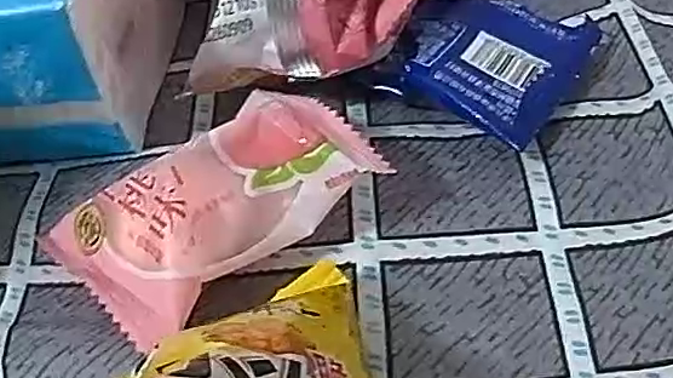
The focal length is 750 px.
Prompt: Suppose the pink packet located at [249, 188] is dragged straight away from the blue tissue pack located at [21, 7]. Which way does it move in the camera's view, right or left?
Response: right

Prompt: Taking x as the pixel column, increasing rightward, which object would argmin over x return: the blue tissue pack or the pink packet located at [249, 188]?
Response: the blue tissue pack

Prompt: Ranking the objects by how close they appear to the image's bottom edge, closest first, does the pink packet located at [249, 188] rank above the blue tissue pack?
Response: yes

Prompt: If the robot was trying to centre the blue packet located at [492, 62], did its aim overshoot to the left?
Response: yes

